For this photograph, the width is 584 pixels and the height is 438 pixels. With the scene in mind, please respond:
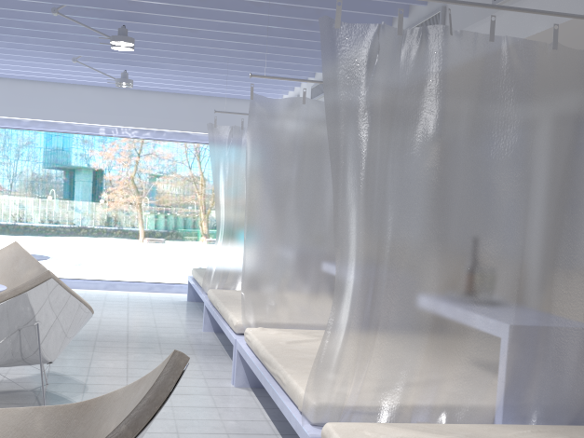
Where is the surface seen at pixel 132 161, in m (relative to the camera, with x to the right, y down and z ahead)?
(-2.26, -0.81, 11.76)

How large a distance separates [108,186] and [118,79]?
158 inches

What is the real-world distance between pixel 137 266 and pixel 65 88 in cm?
300

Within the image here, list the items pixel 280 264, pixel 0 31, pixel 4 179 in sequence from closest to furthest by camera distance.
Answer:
pixel 280 264 < pixel 0 31 < pixel 4 179

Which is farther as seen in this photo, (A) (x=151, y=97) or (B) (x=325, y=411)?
(A) (x=151, y=97)

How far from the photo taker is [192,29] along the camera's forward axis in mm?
6618

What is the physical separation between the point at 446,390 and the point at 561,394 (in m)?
0.48

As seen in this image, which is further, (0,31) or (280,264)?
(0,31)

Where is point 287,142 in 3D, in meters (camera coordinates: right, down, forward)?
(-0.03, -0.49, 5.29)

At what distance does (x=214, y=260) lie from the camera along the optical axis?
7.46 m

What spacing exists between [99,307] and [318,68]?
130 inches

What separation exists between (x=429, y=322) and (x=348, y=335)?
32 centimetres

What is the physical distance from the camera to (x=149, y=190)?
11811mm

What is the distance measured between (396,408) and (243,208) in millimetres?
4517

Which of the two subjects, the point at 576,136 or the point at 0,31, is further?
the point at 0,31

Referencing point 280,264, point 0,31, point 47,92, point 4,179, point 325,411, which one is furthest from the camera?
point 4,179

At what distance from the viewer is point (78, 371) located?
17.6 ft

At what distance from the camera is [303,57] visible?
7.18 m

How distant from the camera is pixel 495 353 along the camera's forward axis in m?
3.20

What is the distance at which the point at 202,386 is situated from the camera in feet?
17.0

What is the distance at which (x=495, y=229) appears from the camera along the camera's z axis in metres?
3.20

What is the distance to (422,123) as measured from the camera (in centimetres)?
312

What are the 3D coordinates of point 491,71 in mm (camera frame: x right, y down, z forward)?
(763, -564, 3198)
